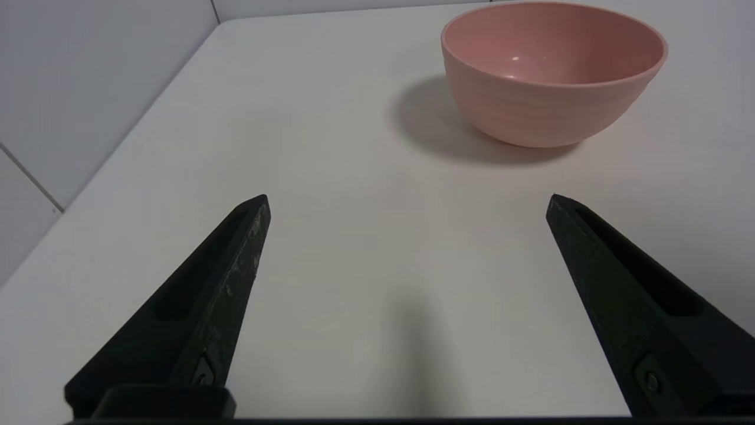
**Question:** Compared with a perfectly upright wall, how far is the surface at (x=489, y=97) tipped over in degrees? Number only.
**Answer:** 17

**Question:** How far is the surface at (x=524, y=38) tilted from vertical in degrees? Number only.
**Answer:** 15

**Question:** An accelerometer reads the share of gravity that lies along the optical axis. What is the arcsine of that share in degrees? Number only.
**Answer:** 45

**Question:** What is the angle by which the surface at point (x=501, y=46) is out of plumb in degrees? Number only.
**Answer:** 20

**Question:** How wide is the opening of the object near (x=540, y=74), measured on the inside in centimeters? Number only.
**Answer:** 14.4

